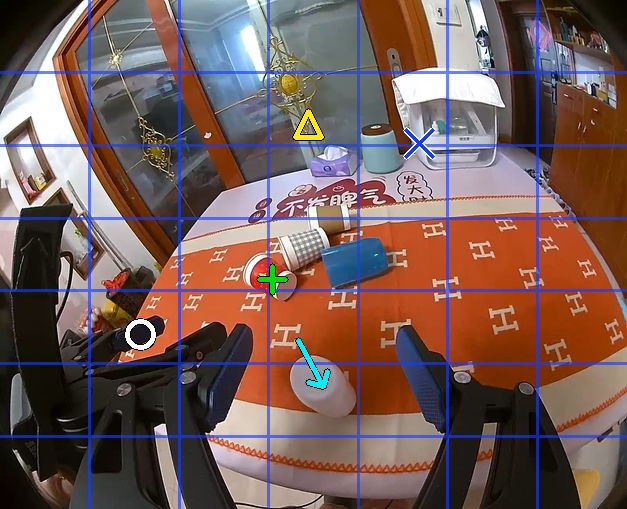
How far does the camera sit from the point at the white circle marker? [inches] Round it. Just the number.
6
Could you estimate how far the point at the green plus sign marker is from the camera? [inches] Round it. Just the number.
16
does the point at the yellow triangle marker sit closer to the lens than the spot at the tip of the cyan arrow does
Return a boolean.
False
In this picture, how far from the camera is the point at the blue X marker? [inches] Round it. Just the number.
24
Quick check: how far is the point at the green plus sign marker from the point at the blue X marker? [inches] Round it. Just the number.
22
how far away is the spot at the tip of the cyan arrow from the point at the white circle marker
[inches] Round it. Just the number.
7
